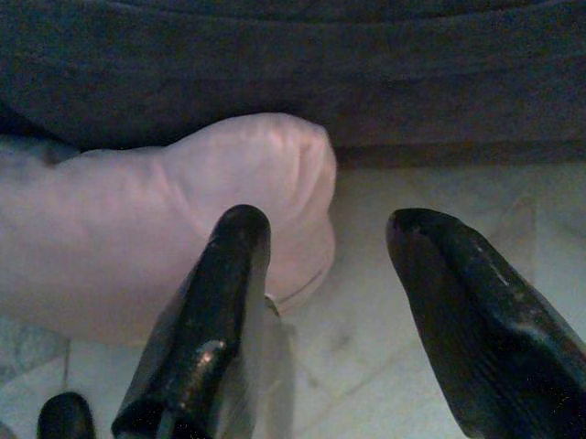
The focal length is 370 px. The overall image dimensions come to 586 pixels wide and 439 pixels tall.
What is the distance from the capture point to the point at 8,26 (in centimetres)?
21.5

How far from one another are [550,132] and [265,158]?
24.9 cm

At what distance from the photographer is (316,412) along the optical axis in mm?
546

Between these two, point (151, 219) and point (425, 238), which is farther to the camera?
point (151, 219)

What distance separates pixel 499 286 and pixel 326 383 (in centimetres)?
55.0

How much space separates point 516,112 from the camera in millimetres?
292

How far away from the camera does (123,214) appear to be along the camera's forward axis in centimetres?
28.6

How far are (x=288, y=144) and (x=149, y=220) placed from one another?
4.89 inches

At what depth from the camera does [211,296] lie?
0.198 feet

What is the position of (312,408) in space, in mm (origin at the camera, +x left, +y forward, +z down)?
(-25, 547, 289)

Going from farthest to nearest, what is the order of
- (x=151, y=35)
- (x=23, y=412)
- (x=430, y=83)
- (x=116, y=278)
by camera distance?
(x=23, y=412) > (x=116, y=278) > (x=430, y=83) > (x=151, y=35)

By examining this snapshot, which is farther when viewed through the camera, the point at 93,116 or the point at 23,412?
the point at 23,412

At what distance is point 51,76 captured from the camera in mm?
244

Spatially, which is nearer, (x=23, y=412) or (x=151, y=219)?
(x=151, y=219)

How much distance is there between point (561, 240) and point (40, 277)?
710 millimetres

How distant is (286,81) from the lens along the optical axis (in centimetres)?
25.2

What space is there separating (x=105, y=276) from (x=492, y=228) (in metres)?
0.571

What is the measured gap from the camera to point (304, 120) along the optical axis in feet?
0.943

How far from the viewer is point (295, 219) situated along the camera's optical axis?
305mm

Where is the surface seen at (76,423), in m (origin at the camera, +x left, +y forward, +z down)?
(0.317, 0.533, 0.305)

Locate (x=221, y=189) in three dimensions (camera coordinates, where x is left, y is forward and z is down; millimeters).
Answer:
(56, 279, -18)

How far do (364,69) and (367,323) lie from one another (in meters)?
0.426

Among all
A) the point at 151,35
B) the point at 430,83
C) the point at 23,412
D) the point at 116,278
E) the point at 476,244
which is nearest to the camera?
the point at 476,244
